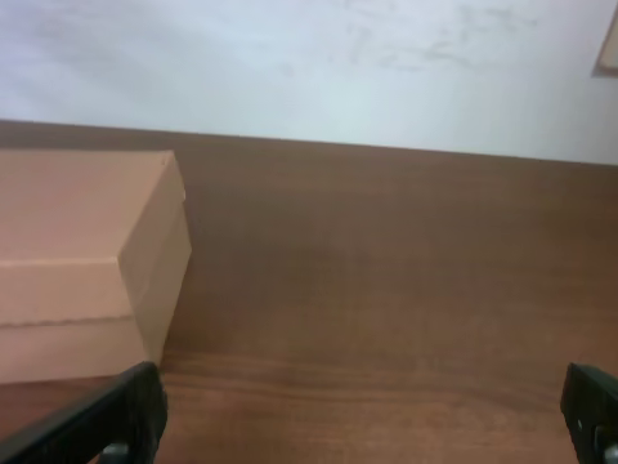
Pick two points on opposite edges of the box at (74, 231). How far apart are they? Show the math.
Real size ≈ 15.7 cm
Endpoints: (74, 151), (74, 377)
Apparent size = 377 - 151 = 226 px
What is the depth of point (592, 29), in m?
0.535
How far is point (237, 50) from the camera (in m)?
0.544
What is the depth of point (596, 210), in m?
0.522
